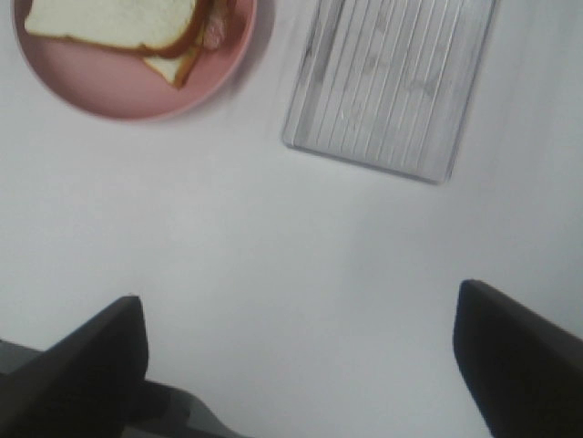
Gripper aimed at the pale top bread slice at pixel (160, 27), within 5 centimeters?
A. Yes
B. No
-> B. No
